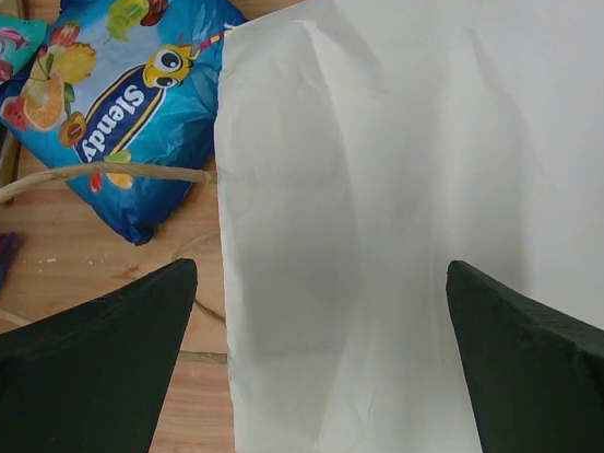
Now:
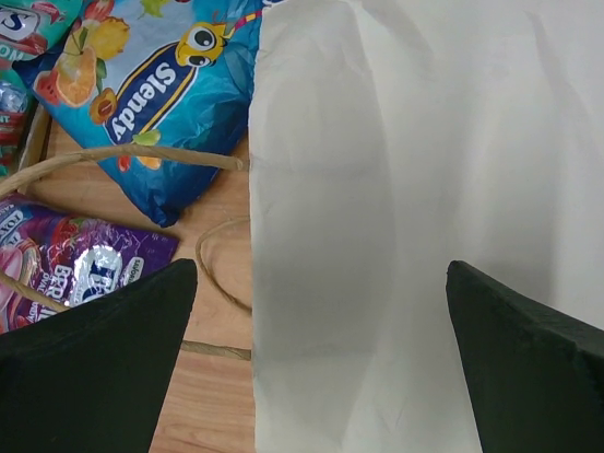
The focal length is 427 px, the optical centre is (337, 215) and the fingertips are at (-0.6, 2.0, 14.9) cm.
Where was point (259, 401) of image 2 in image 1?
[237, 402]
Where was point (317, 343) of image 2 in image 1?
[289, 342]
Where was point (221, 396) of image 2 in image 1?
[202, 409]
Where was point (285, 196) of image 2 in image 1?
[252, 206]
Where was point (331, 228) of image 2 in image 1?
[297, 234]
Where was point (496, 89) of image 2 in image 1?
[443, 98]
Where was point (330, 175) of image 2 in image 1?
[294, 185]
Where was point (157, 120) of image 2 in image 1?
[128, 141]
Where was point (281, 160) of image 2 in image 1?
[247, 172]
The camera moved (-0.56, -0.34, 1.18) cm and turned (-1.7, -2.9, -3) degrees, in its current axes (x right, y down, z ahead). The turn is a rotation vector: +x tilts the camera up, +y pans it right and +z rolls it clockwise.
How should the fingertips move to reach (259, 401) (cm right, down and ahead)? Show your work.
In image 1: (237, 402)
Lens distortion: small
Corrected for the turn = (237, 402) rotated by (1.7, 2.9, 3) degrees = (252, 380)
Disparity in y = 380 − 401 = -21 px
Pixels from centre = 380 − 215 = 165 px
Depth = (focal length × move down − pixels from centre × move ahead) / disparity = (427 × (-0.34) − 165 × 1.18) / (-21) = (-145.18 − 194.7) / (-21) = -339.88 / (-21) = 16.2 cm
Right of the camera = (x − centre x) × depth / focal length = (259 − 337) × 16.2 / 427 = -3.0 cm
Down from the camera = (y − centre y) × depth / focal length = (401 − 215) × 16.2 / 427 = 7.1 cm
From the fingertips = (right, down, depth) − fingertips = (-3.0, 7.1, 16.2) − (-0.6, 2.0, 14.9) = (-2.4, 5.1, 1.3) cm
If I closed now, would that point be between the fingertips? no
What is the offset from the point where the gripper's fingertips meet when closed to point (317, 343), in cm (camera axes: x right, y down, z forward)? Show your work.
In image 1: (289, 342)
Lens distortion: small
Corrected for the turn = (289, 342) rotated by (1.7, 2.9, 3) degrees = (305, 326)
Disparity in y = 326 − 343 = -17 px
Pixels from centre = 326 − 215 = 111 px
Depth = (focal length × move down − pixels from centre × move ahead) / disparity = (427 × (-0.34) − 111 × 1.18) / (-17) = (-145.18 − 130.98) / (-17) = -276.16 / (-17) = 16.2 cm
Right of the camera = (x − centre x) × depth / focal length = (317 − 337) × 16.2 / 427 = -0.8 cm
Down from the camera = (y − centre y) × depth / focal length = (343 − 215) × 16.2 / 427 = 4.9 cm
From the fingertips = (right, down, depth) − fingertips = (-0.8, 4.9, 16.2) − (-0.6, 2.0, 14.9) = (-0.2, 2.9, 1.3) cm
If I closed now, would that point be between the fingertips? no
